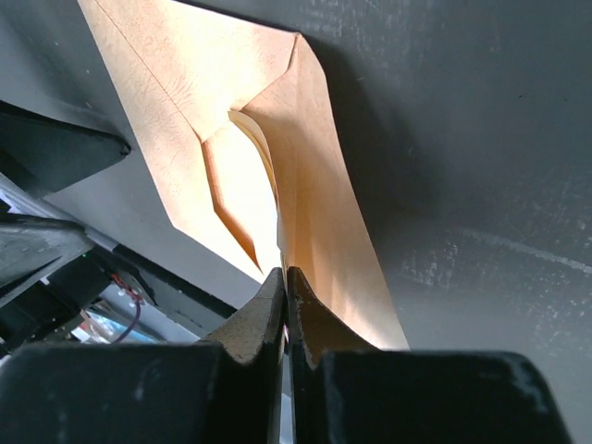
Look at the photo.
> For this image, determine the depth of point (579, 252).
a) 6.7 centimetres
b) 10.3 centimetres
b
> how far away is point (97, 386) from point (576, 277)
a) 12.9 centimetres
b) 6.0 centimetres
a
> need distance point (579, 252) to point (241, 299)
a) 23.7 centimetres
b) 13.3 centimetres
c) 4.1 centimetres
d) 7.4 centimetres
a
